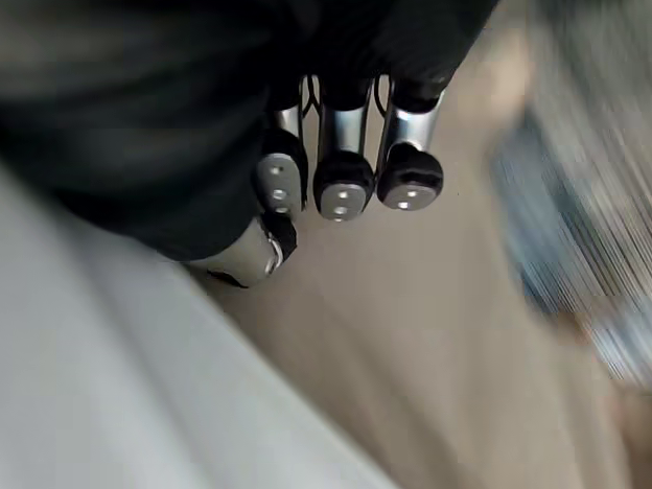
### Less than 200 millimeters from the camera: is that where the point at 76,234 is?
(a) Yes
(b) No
a

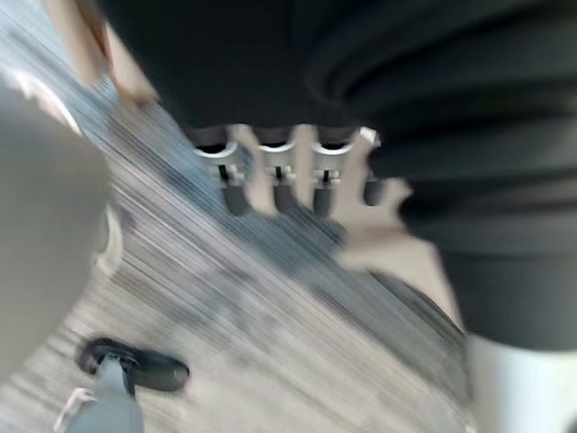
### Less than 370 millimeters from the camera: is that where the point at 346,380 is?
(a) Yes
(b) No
b

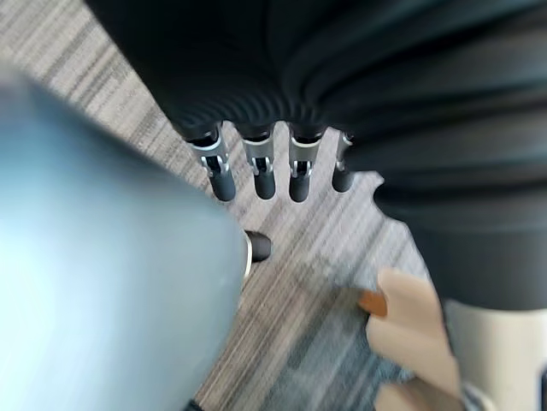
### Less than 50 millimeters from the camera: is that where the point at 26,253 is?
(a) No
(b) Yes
a

